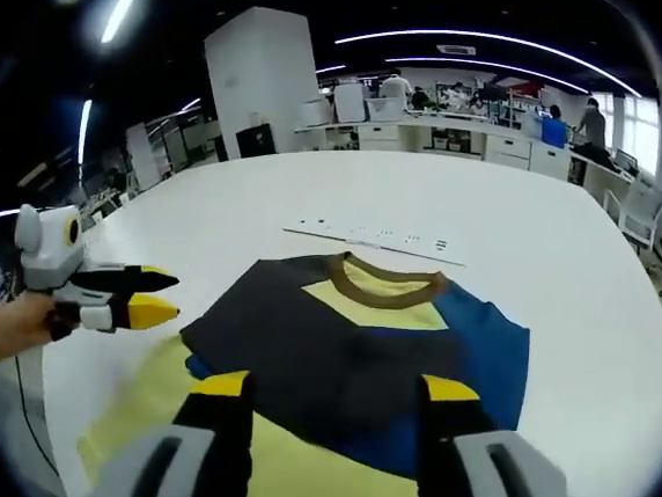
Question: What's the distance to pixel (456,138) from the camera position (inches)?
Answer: 147.1 inches

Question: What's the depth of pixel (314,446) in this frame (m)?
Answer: 0.131 metres

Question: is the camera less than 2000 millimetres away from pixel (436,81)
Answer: no

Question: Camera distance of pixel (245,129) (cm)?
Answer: 241.5 centimetres

